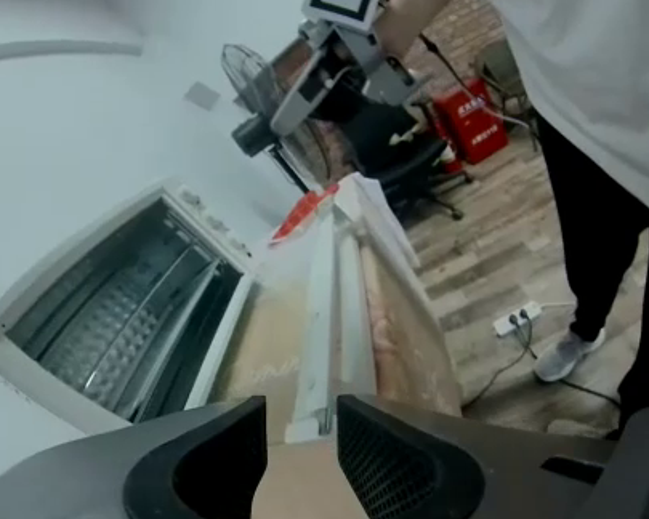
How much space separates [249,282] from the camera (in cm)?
44.5

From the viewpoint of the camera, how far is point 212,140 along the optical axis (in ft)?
4.525

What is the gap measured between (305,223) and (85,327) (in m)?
0.496

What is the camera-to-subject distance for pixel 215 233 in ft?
1.402

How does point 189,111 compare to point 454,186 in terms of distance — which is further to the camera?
point 454,186

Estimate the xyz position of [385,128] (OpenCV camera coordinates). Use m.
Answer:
(0.425, -0.893, 1.560)

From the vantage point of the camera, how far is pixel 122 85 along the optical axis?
34.38 inches

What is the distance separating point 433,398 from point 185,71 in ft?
6.915

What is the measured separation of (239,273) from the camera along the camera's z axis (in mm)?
451

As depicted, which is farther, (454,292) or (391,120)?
(391,120)

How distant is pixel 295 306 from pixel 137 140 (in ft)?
3.631

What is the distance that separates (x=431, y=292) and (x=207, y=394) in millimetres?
1123

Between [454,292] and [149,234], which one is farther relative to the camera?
[454,292]

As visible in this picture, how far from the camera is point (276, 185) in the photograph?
70.80 inches

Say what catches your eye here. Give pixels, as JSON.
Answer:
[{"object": "handle bar", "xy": [316, 337]}]

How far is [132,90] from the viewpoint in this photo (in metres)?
0.922

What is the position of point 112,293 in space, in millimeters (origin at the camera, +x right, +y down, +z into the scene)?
(-453, 68, 406)

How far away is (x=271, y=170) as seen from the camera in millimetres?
1760
